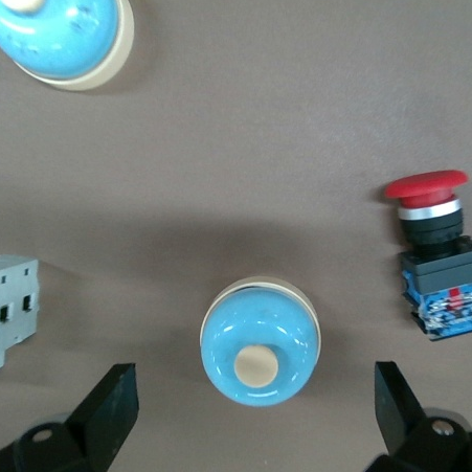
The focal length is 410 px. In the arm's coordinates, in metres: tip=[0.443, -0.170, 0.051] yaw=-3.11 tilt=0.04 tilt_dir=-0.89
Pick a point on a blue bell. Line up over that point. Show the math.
Blue bell: pixel (261, 344)
Where the gripper would land: (258, 351)
Gap right in the picture ≈ 0.001 m
Gap up in the picture ≈ 0.002 m
Picture right, in the arm's axes = (cos(yaw), sin(yaw)) = (cos(-3.11), sin(-3.11)) = (-1.000, -0.032)
Picture up, in the arm's axes = (-sin(yaw), cos(yaw)) = (0.032, -1.000)
Move = gap right × picture right + gap up × picture up = 0.001 × (-1.000, -0.032) + 0.002 × (0.032, -1.000) = (-0.001, -0.002) m
Target = tip + move = (0.443, -0.170) + (-0.001, -0.002) = (0.442, -0.172) m
Distance to move = √((-0.001)² + (-0.002)²) = 0.002 m
Lined up before the move (within 0.02 m)? 0.002 < 0.02, so yes
